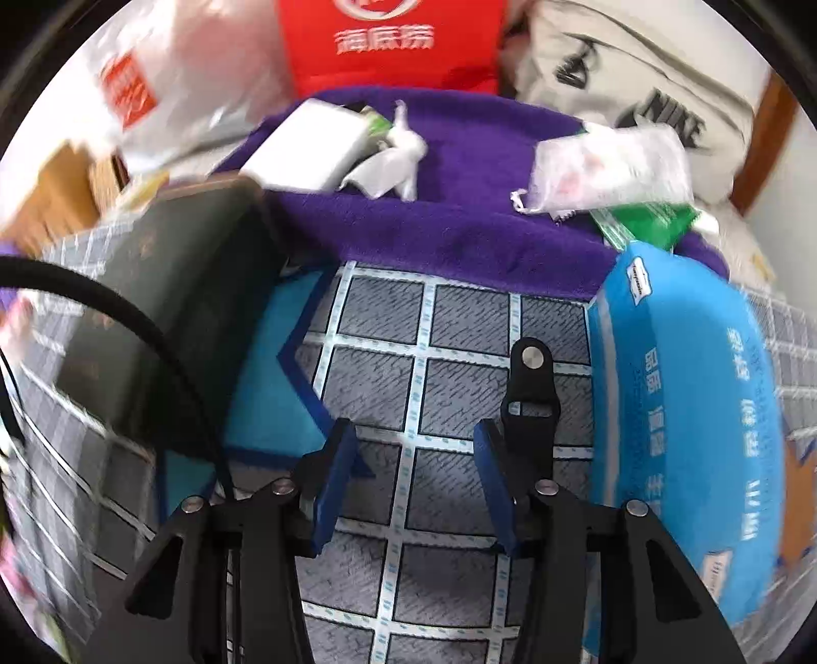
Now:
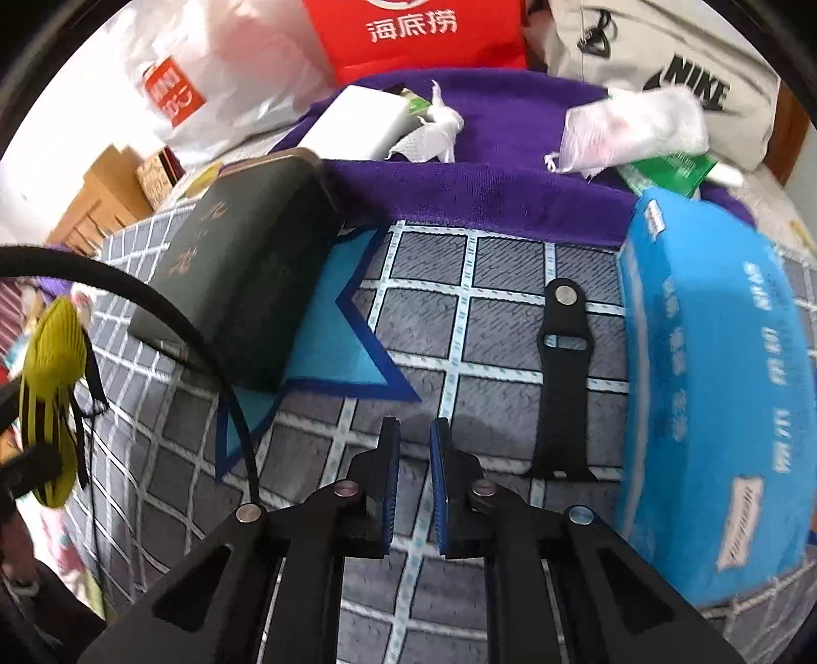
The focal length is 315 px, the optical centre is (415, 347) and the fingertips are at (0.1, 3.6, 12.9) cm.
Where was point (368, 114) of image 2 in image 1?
[324, 133]
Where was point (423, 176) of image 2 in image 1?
[377, 214]
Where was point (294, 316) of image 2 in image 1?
[230, 372]
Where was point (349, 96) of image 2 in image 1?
[305, 112]
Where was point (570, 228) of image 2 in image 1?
[539, 278]
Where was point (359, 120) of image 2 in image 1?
[314, 141]
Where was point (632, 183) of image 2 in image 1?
[604, 228]
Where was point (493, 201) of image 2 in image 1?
[456, 247]
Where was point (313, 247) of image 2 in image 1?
[252, 287]
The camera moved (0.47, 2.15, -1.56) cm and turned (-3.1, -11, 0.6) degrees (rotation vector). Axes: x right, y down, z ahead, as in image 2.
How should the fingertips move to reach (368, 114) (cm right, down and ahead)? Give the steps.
In image 1: (324, 133)
Lens distortion: too large to triangulate
Depth ≈ 16.5 cm
Right of the camera ≈ -3.1 cm
Down from the camera ≈ -15.5 cm
From the fingertips = (right, down, depth) − fingertips = (-3.1, -15.5, 16.5) − (0.1, 3.6, 12.9) = (-3.2, -19.1, 3.6) cm
Between the fingers? no
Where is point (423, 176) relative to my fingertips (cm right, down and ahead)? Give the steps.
In image 1: (377, 214)
Lens distortion: too large to triangulate
Depth ≈ 14.4 cm
Right of the camera ≈ 0.4 cm
Down from the camera ≈ -8.7 cm
From the fingertips = (right, down, depth) − fingertips = (0.4, -8.7, 14.4) − (0.1, 3.6, 12.9) = (0.3, -12.3, 1.5) cm
Between the fingers? no
